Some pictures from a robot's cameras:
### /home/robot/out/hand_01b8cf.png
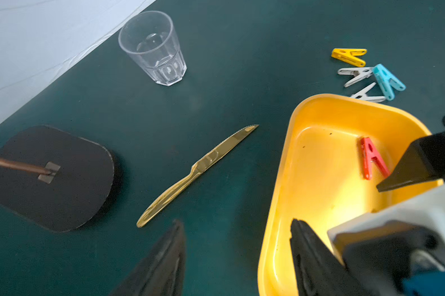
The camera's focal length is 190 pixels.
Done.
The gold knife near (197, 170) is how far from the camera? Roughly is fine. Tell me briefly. 28 centimetres, roughly.
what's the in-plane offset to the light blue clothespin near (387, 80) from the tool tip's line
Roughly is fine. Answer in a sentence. The offset is 23 centimetres right and 1 centimetre up.
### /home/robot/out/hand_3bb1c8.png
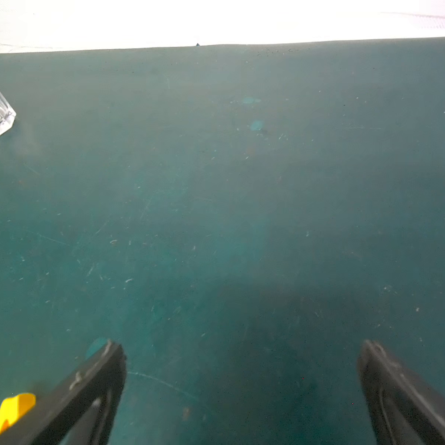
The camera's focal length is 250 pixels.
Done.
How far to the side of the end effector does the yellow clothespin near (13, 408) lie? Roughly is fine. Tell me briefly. 12 centimetres left.
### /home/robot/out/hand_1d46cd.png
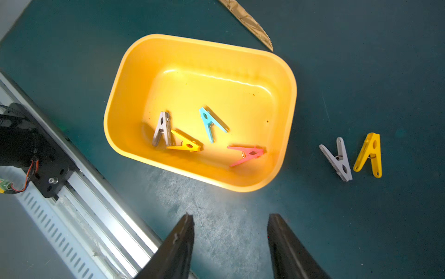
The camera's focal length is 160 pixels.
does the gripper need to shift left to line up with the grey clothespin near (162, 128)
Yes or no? Yes
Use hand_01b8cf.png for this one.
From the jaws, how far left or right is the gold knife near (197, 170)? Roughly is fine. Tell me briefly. Best guess: 6 centimetres left.
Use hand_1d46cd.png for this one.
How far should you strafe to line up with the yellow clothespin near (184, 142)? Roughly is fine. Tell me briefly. 7 centimetres left or so.
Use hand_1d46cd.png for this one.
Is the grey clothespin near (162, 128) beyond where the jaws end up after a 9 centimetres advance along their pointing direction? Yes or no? Yes
